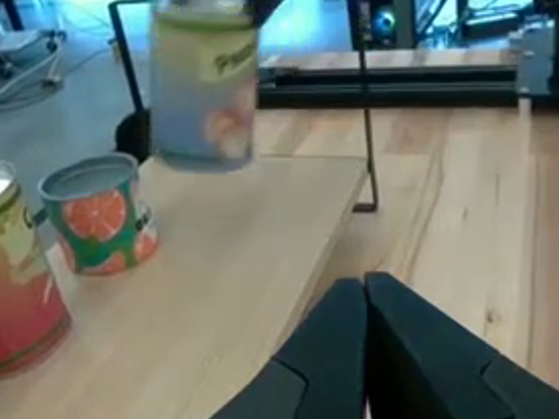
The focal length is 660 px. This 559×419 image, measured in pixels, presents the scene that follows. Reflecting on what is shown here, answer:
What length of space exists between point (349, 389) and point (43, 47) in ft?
14.122

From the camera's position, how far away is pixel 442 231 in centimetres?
49.3

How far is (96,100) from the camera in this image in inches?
132.68

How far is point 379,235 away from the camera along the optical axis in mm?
501

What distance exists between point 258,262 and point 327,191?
0.093m

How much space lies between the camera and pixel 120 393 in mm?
340

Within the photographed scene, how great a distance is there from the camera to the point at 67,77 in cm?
375.9

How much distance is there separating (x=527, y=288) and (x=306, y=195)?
0.166 metres

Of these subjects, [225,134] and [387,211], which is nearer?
[225,134]

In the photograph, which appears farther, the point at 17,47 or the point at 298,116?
the point at 17,47

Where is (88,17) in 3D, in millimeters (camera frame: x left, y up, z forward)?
(1325, 1336, 4530)

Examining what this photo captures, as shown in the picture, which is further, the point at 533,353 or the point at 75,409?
the point at 533,353

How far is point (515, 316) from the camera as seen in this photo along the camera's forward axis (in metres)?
0.403

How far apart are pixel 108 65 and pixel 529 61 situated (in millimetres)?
3457

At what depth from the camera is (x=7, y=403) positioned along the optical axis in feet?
1.140

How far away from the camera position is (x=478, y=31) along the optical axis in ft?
9.004

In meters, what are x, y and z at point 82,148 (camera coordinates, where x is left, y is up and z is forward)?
(0.848, 0.263, 2.834)
